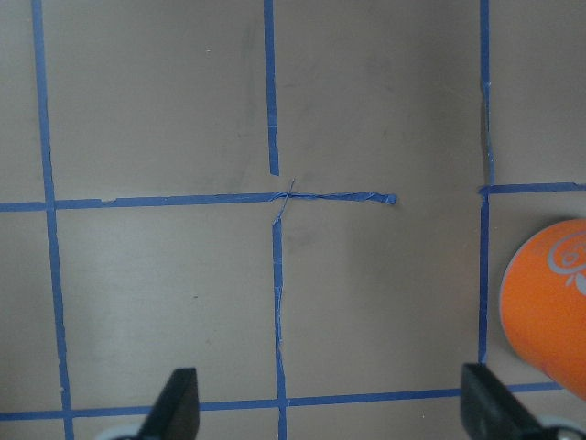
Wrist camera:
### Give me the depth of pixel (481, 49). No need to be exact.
about 0.46 m

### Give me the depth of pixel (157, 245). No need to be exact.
about 0.47 m

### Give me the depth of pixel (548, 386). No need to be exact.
about 0.50 m

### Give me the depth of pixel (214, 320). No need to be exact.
about 0.48 m

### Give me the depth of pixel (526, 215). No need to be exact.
about 0.48 m

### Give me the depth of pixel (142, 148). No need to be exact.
about 0.46 m

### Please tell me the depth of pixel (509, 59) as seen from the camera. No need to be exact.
about 0.47 m

